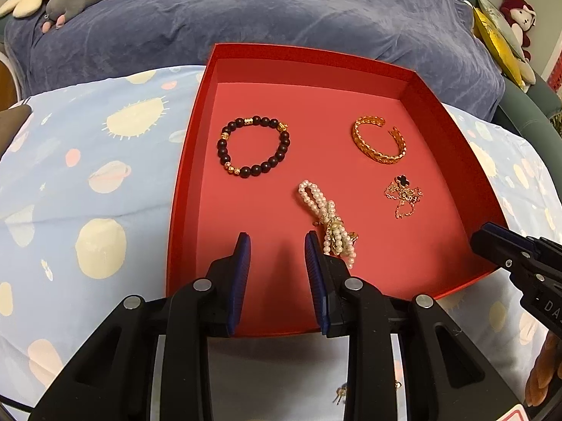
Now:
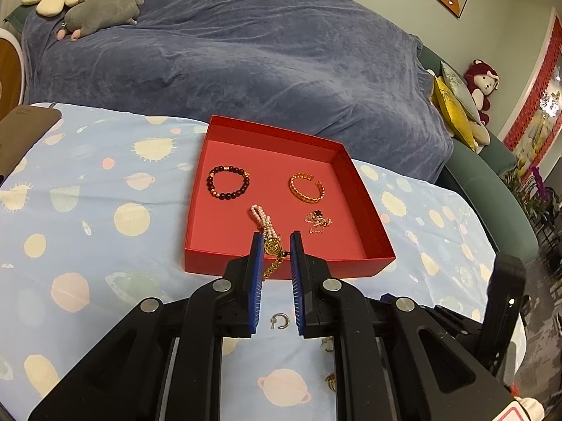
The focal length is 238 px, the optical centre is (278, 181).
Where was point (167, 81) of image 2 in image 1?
[170, 37]
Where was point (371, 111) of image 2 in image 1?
[418, 41]
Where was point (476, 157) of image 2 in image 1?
[526, 97]
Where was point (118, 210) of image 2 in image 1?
[80, 235]
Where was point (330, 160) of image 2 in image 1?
[400, 96]
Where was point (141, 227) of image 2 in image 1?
[114, 261]
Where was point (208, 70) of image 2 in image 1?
[216, 13]
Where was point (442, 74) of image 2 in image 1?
[479, 6]
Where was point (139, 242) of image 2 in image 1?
[113, 290]
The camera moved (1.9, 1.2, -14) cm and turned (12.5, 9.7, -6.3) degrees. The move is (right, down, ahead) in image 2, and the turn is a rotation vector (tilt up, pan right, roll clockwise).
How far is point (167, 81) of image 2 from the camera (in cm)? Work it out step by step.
Same point in image 1: (170, 37)
Lens distortion: too large to triangulate
Depth by eye ≈ 70.6 cm
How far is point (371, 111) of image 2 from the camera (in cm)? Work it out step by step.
Same point in image 1: (418, 41)
Lens distortion: too large to triangulate
Depth by eye ≈ 90.5 cm
